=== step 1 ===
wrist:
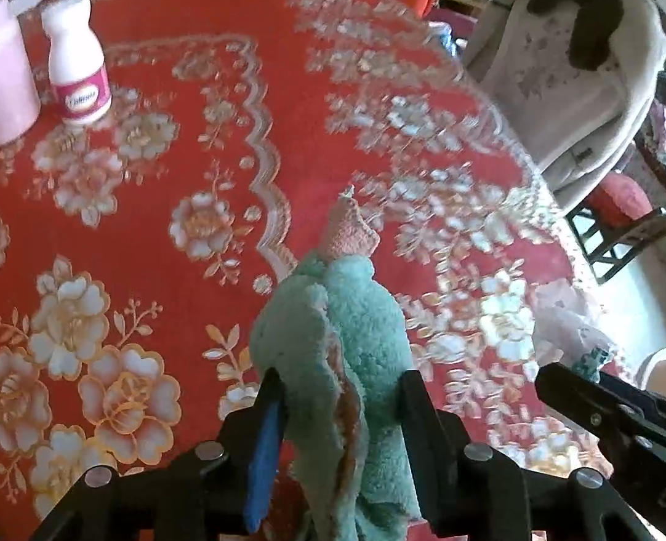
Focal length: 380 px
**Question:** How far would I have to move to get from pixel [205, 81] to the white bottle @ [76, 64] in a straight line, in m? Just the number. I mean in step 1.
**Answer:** 0.124

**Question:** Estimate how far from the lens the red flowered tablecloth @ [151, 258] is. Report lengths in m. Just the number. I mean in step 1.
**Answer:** 0.205

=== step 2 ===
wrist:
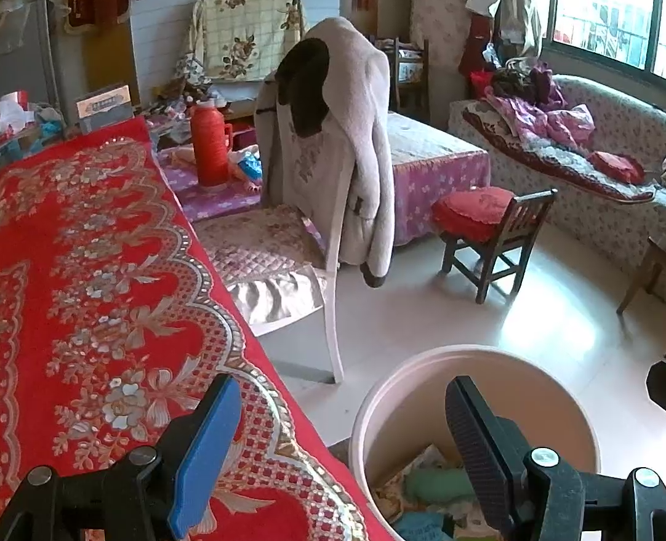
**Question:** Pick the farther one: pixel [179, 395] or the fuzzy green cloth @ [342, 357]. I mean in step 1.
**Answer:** pixel [179, 395]

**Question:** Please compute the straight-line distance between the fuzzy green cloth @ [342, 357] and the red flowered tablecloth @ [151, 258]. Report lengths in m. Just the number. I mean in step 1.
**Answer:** 0.153

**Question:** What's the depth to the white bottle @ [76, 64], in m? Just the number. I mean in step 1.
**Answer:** 0.209

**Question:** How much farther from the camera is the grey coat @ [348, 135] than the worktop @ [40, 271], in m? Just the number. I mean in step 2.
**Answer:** 0.205

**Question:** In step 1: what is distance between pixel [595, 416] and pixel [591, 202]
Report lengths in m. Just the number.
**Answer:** 1.416

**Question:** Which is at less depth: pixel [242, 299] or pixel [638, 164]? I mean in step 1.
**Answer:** pixel [242, 299]

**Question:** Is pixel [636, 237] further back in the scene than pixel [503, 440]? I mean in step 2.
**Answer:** Yes

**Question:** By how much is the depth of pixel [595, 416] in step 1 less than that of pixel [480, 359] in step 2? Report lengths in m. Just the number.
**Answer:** 0.293

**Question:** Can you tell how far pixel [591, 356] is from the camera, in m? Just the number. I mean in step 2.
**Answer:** 1.248

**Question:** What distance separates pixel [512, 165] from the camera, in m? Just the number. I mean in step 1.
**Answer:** 0.330

